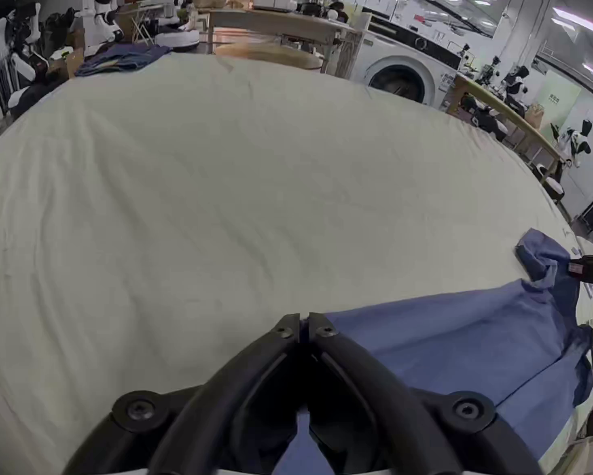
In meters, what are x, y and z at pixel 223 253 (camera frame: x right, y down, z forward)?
(-0.067, 0.015, 0.207)

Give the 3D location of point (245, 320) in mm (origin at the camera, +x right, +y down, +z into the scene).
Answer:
(-41, 67, 178)

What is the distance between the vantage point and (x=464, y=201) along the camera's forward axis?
35.0cm

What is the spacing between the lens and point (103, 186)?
0.692ft

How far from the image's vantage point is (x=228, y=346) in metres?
0.163

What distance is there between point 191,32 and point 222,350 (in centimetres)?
388.7

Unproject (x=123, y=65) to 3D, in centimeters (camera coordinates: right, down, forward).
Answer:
(-49.8, -46.7, 40.0)

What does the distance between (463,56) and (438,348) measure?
6.975 metres

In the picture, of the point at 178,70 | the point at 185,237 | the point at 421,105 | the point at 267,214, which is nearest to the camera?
the point at 185,237

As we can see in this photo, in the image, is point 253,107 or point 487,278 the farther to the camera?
point 253,107

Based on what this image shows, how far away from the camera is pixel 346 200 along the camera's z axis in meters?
0.280

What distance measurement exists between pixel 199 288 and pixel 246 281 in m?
0.042

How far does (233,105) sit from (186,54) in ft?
1.715

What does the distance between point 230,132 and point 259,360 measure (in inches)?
12.74

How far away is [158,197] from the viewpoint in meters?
0.223

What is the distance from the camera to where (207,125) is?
315mm

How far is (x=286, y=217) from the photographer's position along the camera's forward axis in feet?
0.806

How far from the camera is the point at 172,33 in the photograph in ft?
6.687

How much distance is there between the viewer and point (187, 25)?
2099mm

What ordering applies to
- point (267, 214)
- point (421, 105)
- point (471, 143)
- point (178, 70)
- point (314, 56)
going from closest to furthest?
point (267, 214), point (178, 70), point (471, 143), point (421, 105), point (314, 56)

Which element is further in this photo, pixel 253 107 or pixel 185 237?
pixel 253 107

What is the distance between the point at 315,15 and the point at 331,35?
1.203m

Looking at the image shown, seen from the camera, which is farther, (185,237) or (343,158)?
(343,158)
